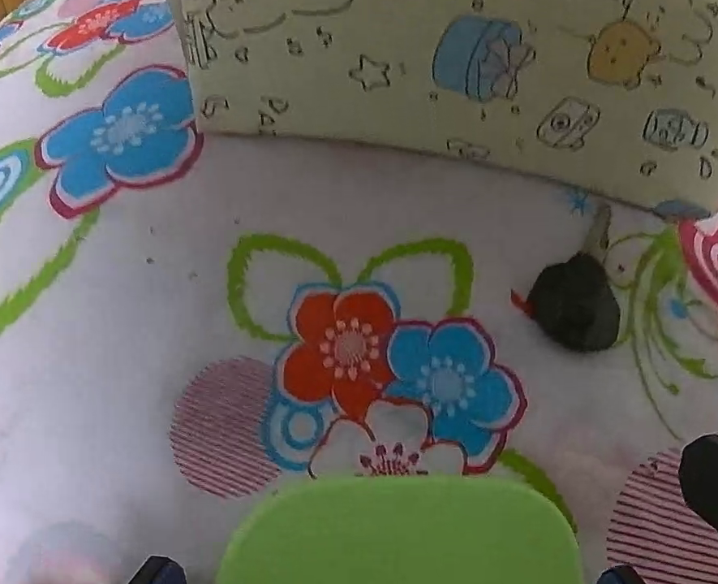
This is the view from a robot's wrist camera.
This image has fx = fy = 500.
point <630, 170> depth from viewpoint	163 mm
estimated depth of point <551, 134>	160 mm
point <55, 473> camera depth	115 mm
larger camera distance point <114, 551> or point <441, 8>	point <441, 8>
